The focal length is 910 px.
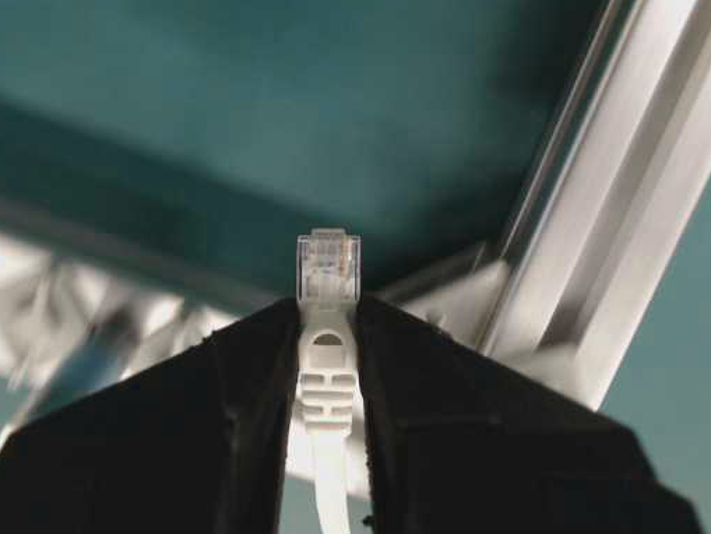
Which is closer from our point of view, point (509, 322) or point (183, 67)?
point (509, 322)

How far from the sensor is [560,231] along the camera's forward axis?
0.19 metres

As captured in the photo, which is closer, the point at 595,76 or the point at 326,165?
the point at 595,76

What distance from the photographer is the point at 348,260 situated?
0.516 ft

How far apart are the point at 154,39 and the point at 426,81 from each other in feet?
0.21

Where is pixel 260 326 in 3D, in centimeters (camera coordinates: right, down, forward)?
(-1.4, 0.8, 13.0)

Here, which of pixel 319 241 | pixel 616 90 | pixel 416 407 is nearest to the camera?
pixel 416 407

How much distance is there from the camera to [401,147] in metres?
0.22

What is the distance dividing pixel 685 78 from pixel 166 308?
0.12 metres

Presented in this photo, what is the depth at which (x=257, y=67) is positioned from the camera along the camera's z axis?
0.707 ft

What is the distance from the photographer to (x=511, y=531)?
0.07 meters

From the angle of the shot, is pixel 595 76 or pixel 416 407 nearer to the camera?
pixel 416 407

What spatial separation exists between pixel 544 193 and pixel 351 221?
5.1cm

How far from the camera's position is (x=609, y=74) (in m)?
0.18

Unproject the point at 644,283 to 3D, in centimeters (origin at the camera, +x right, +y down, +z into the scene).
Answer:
(6.1, 0.3, 19.2)

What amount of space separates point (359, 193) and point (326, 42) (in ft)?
0.12

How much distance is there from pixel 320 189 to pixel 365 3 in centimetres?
4.5

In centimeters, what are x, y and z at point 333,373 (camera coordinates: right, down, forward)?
(-0.4, 1.9, 15.7)

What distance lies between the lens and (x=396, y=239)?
0.735 feet

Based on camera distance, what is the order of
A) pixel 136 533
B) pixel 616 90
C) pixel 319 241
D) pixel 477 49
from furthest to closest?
pixel 477 49, pixel 616 90, pixel 319 241, pixel 136 533

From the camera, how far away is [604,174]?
0.610 ft

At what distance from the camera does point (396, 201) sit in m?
0.22
